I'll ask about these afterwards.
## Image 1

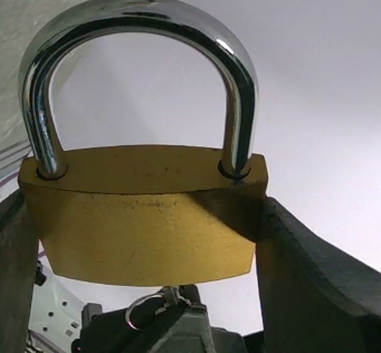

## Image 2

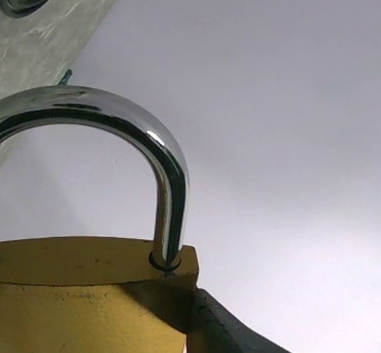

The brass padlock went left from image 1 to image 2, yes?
Yes
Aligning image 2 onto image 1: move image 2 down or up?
Up
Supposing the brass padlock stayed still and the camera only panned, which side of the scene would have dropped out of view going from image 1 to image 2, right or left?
Left
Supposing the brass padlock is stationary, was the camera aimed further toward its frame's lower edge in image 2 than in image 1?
No
